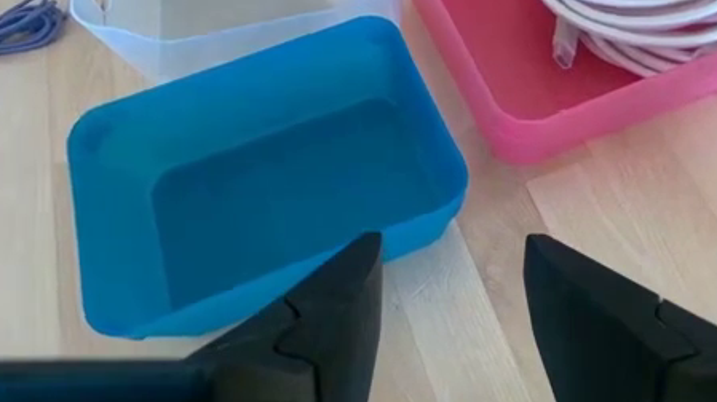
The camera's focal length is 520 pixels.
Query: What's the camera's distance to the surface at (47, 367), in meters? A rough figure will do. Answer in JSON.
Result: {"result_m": 0.04}
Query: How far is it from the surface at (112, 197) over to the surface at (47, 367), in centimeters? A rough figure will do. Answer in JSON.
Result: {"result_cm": 29}
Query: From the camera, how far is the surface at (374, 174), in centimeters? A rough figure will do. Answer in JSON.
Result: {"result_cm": 32}
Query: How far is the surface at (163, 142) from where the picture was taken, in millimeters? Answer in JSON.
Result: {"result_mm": 327}
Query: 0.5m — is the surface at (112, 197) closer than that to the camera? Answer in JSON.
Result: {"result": true}
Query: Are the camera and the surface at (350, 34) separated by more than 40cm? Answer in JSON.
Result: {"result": false}
